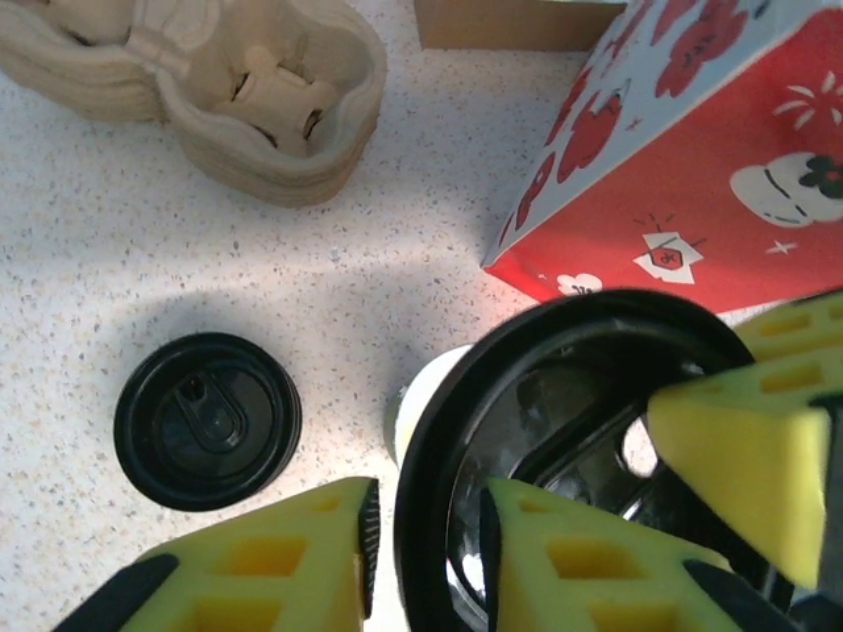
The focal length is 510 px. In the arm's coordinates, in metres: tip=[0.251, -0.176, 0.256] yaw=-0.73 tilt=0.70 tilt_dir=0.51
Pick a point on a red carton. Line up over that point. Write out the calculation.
Red carton: at (659, 198)
Where the gripper would land: (428, 503)
Error right in the picture ≈ 0.123 m
Error up in the picture ≈ 0.106 m
Picture right, in the arm's axes = (cos(yaw), sin(yaw)) = (cos(-0.73), sin(-0.73)) = (0.745, -0.667)
Picture up, in the arm's axes = (-sin(yaw), cos(yaw)) = (0.667, 0.745)
Move = error right * picture right + error up * picture up = 0.123 * (0.745, -0.667) + 0.106 * (0.667, 0.745) = (0.162, -0.003) m
New position = tip + move = (0.251, -0.176) + (0.162, -0.003) = (0.413, -0.179) m
Distance to move = sqrt(0.162^2 + (-0.003)^2) = 0.162 m
Lined up already (within 0.02 m)? 0.162 >= 0.02, so no
